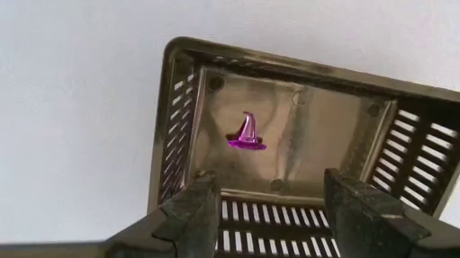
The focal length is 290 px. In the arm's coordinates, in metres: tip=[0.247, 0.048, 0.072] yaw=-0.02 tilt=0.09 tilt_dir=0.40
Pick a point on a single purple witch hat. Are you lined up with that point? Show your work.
Single purple witch hat: pixel (245, 131)
Spot straight below the gripper: (251, 132)
Error right in the image ~ -0.004 m
Error up in the image ~ 0.001 m
Image right, in the arm's axes = (cos(yaw), sin(yaw)) = (cos(-0.02), sin(-0.02)) = (1.000, -0.020)
Image up, in the arm's axes = (-sin(yaw), cos(yaw)) = (0.020, 1.000)
Move = error right * image right + error up * image up = -0.004 * (1.000, -0.020) + 0.001 * (0.020, 1.000) = (-0.004, 0.001) m
Target = tip + move = (0.247, 0.048) + (-0.004, 0.001) = (0.243, 0.049) m
Distance to move = sqrt((-0.004)**2 + 0.001**2) = 0.004 m
Lined up (within 0.02 m)? 0.004 < 0.02, so yes
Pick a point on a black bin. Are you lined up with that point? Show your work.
Black bin: pixel (318, 147)
Spot straight below the gripper: (251, 132)
Error right in the image ~ 0.043 m
Error up in the image ~ -0.013 m
Image right, in the arm's axes = (cos(yaw), sin(yaw)) = (cos(-0.02), sin(-0.02)) = (1.000, -0.020)
Image up, in the arm's axes = (-sin(yaw), cos(yaw)) = (0.020, 1.000)
Move = error right * image right + error up * image up = 0.043 * (1.000, -0.020) + (-0.013) * (0.020, 1.000) = (0.043, -0.014) m
Target = tip + move = (0.247, 0.048) + (0.043, -0.014) = (0.290, 0.034) m
Distance to move = sqrt(0.043**2 + (-0.014)**2) = 0.045 m
Lined up (within 0.02 m)? 0.045 >= 0.02, so no
